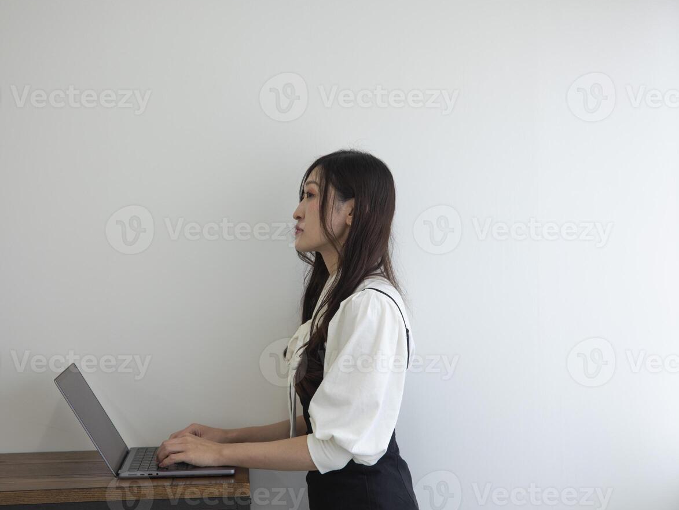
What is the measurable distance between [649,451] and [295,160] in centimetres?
143

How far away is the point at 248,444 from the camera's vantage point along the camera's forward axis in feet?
4.81

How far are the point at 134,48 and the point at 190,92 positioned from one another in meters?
0.21

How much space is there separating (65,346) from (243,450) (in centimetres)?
68

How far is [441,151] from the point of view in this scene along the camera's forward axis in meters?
1.89

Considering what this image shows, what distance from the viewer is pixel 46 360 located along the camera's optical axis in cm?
177

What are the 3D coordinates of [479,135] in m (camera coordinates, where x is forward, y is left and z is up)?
(1.90, -0.43, 0.37)

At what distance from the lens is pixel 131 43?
5.91ft

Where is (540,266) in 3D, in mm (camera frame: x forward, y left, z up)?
(1922, -624, -37)

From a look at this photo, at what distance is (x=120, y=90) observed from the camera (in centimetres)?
180

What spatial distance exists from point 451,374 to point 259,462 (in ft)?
2.32

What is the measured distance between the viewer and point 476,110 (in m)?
1.90

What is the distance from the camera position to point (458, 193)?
1895mm

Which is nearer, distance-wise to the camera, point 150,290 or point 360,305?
point 360,305

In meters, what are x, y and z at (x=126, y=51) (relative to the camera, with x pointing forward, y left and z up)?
(1.80, 0.63, 0.60)

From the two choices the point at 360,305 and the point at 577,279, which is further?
the point at 577,279

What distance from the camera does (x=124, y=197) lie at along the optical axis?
1794mm

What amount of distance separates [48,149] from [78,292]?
43 cm

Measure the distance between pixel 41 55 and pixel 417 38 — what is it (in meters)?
1.13

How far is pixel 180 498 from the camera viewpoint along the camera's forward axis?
146 centimetres

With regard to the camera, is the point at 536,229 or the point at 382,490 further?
the point at 536,229
